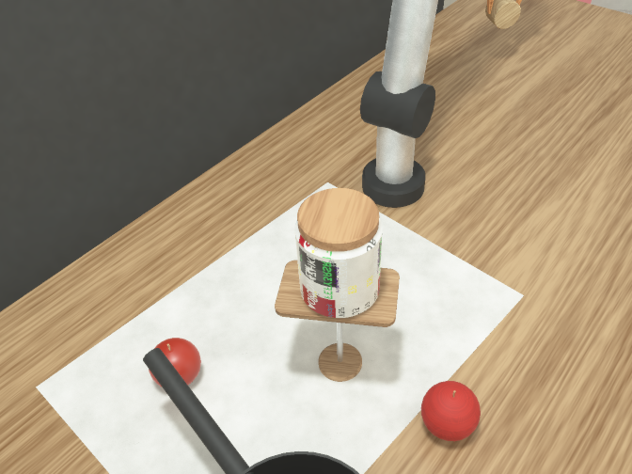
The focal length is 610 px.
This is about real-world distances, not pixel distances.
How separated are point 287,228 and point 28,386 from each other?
16.56 inches

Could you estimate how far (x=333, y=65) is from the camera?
4.916 feet

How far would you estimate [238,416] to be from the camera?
74.9cm

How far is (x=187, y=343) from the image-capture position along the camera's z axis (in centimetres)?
76.6

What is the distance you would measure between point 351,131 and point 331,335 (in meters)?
0.475

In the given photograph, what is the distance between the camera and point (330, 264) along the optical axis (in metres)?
0.599

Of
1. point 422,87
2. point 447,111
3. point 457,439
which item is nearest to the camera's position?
point 457,439

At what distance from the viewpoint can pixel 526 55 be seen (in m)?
1.342

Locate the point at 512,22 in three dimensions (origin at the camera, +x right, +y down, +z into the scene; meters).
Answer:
(0.394, -0.432, 1.221)

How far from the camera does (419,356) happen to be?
0.796 metres

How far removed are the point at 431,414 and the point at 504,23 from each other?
2.822 feet

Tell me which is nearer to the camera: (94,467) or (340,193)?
(340,193)

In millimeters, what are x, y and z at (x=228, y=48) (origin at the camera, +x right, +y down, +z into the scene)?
(-170, -366, 1201)

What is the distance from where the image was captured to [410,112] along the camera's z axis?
875 millimetres

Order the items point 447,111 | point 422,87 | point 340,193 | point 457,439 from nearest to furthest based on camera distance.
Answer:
1. point 340,193
2. point 457,439
3. point 422,87
4. point 447,111

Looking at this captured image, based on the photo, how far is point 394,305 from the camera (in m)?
0.673

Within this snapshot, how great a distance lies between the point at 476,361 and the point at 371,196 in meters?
0.335

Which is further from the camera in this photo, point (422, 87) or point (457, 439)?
point (422, 87)

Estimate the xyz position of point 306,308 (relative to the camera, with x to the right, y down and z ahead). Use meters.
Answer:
(-0.011, 0.079, 0.675)

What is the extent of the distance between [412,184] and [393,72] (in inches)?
7.70

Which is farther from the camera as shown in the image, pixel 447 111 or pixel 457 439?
pixel 447 111

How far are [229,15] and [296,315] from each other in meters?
0.721

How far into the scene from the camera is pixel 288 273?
714 mm
